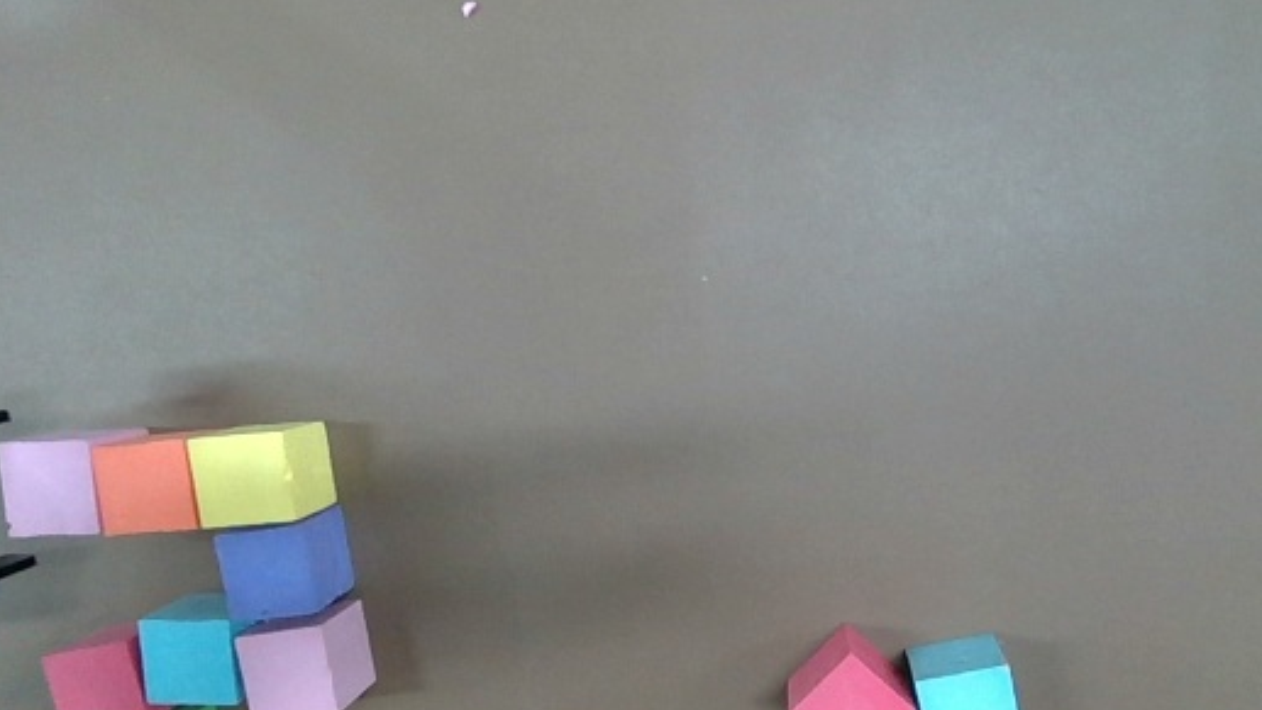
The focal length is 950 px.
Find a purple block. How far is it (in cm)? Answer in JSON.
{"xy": [308, 667], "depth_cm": 60.8}
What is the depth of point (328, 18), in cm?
61.3
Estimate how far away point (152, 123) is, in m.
0.626
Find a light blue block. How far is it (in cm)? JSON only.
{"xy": [965, 681], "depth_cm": 60.3}
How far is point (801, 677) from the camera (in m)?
0.640
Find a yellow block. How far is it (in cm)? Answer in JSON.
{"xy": [259, 474], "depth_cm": 59.2}
